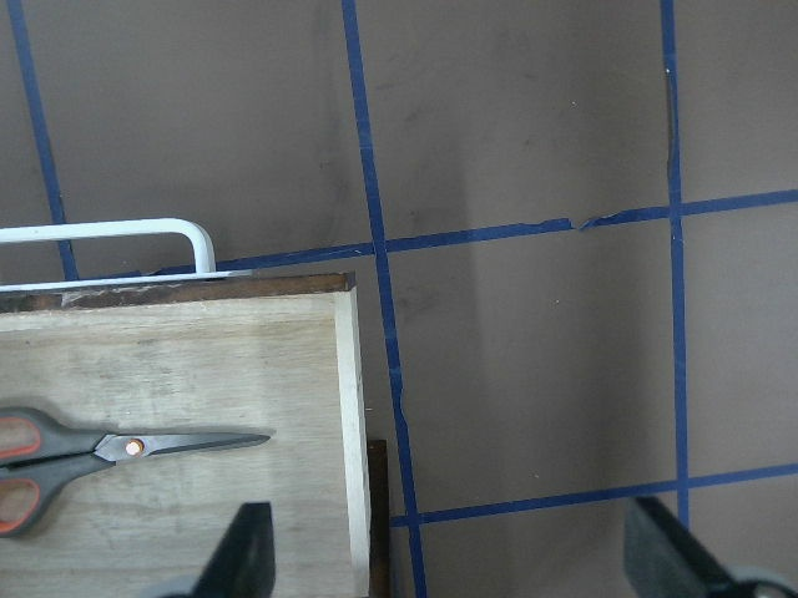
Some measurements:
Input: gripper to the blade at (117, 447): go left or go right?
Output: Left, I think.
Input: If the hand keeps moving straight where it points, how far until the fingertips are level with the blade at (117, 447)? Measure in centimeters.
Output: About 18 cm, forward only.
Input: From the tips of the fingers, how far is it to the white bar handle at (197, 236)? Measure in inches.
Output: 8 in.
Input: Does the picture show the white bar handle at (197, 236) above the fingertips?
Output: Yes.
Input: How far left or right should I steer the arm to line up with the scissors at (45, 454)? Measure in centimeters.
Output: 22 cm to the left, approximately.
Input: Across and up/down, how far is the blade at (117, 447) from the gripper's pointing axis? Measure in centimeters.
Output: It's 18 cm to the left and 5 cm down.
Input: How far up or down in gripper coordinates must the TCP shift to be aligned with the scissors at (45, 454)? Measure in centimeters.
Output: You'd move 5 cm down.
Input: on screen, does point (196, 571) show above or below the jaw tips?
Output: In the 2D image, point (196, 571) is below the jaw tips.
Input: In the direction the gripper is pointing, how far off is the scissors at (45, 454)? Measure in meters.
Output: The scissors at (45, 454): 0.18 m.
